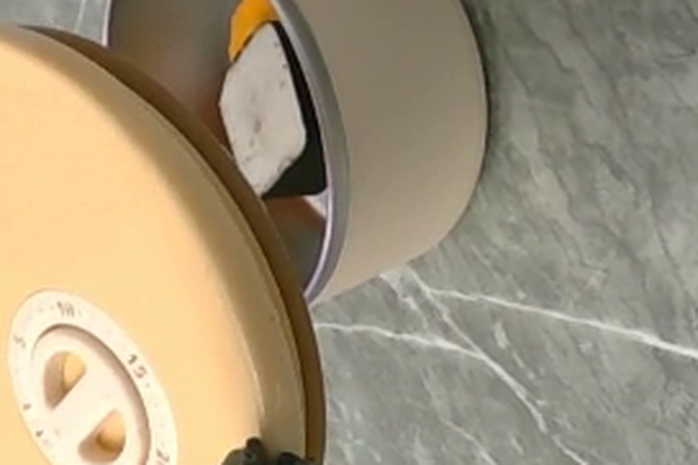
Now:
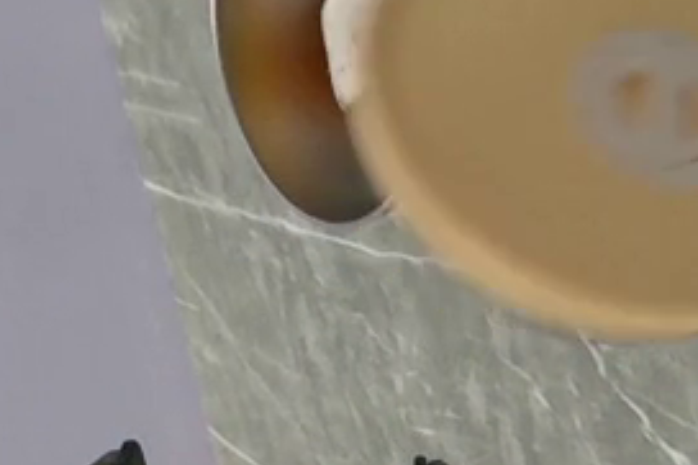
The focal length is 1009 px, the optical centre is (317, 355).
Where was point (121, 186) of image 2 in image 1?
hidden
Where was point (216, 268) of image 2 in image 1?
hidden
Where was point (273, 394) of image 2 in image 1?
out of view
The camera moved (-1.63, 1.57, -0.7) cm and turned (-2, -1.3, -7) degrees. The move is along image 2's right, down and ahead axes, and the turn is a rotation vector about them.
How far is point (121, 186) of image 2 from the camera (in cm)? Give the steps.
Same point in image 1: hidden, so can't triangulate
Depth: about 58.4 cm
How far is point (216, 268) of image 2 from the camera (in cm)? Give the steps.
Same point in image 1: hidden, so can't triangulate
Depth: about 53.9 cm
